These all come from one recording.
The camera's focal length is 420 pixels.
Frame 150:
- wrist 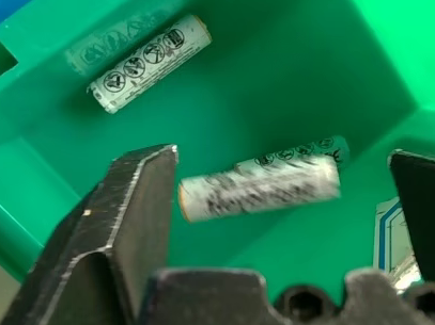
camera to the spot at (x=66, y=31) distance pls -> 109 millimeters
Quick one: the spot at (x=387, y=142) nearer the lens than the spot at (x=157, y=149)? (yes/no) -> No
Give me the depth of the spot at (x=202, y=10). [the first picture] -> 195 millimeters
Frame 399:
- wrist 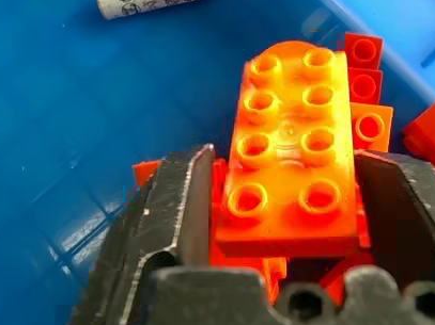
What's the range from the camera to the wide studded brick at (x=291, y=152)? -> 102 millimeters
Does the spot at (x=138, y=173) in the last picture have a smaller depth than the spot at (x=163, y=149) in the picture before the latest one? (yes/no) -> No
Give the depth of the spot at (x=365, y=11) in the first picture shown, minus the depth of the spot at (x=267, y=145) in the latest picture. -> 97 millimeters
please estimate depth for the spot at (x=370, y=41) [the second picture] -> 140 millimeters
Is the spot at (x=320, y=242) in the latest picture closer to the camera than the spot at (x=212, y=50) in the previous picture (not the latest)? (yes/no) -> Yes
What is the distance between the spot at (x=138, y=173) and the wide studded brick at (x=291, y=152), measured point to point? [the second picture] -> 62 millimeters
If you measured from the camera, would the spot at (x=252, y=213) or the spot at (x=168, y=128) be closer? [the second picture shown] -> The spot at (x=252, y=213)
